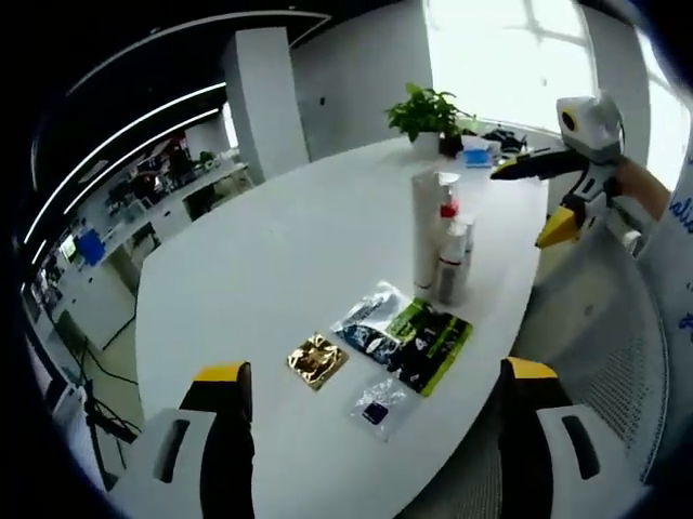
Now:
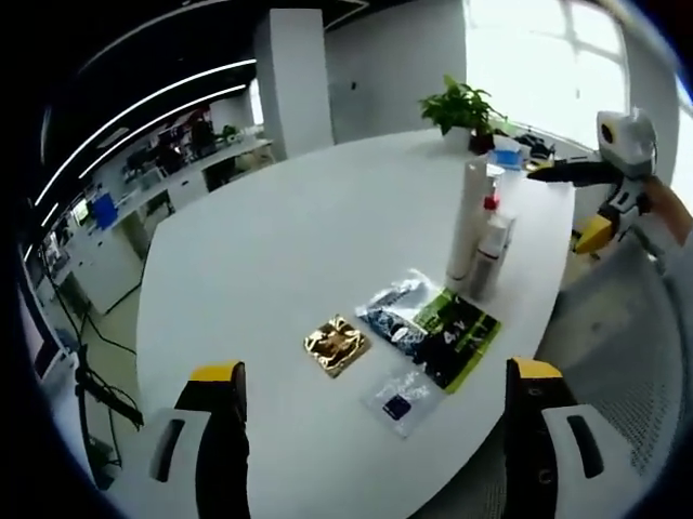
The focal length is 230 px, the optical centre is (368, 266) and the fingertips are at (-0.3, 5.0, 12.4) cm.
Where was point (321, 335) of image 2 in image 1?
[302, 353]
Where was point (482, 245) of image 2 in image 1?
[443, 254]
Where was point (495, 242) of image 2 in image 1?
[455, 249]
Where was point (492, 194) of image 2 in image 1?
[449, 201]
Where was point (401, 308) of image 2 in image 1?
[373, 321]
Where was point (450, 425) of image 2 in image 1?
[427, 427]
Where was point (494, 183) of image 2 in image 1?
[449, 191]
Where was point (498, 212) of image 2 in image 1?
[457, 219]
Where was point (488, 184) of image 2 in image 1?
[444, 192]
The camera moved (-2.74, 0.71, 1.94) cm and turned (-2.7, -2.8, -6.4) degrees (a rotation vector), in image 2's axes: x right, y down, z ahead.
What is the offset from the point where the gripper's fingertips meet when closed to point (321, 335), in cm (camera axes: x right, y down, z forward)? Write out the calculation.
Same point in image 1: (302, 353)
Lens distortion: too large to triangulate
Estimated depth ≈ 27.1 cm
Right of the camera ≈ -5.8 cm
Down from the camera ≈ 8.6 cm
From the fingertips = (right, down, depth) - fingertips = (-5.8, 8.6, 27.1) - (-0.3, 5.0, 12.4) = (-5.5, 3.6, 14.7) cm
Would closing now pinch that exact spot? no
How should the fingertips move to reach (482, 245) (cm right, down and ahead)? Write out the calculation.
Same point in image 1: (443, 254)
Lens distortion: too large to triangulate
Estimated depth ≈ 24.0 cm
Right of the camera ≈ 13.0 cm
Down from the camera ≈ -2.3 cm
From the fingertips = (right, down, depth) - fingertips = (13.0, -2.3, 24.0) - (-0.3, 5.0, 12.4) = (13.3, -7.3, 11.6) cm
Would closing now pinch that exact spot? no
